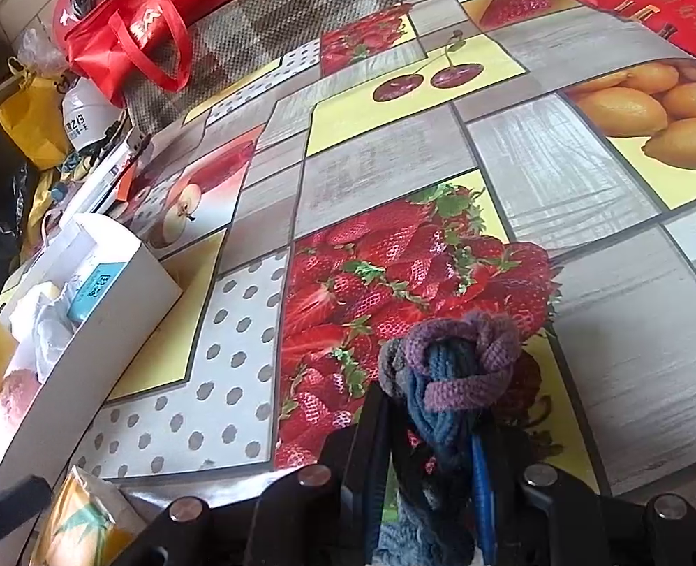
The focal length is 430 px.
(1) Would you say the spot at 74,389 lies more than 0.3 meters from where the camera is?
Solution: no
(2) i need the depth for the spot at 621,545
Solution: 0.056 meters
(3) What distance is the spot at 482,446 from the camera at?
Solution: 0.084 meters
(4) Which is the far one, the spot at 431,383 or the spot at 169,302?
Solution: the spot at 169,302
